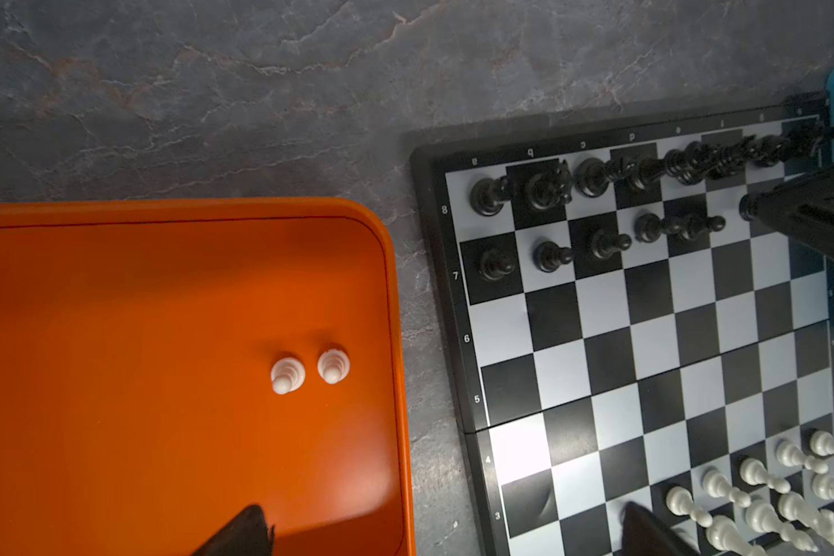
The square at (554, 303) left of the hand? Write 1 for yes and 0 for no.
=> 0
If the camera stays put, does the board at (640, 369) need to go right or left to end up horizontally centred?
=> Left
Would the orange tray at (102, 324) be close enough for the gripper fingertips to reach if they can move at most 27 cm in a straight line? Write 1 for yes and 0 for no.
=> 1
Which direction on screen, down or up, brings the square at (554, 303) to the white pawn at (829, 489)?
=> Down
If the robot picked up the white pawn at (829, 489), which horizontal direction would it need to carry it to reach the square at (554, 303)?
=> Left
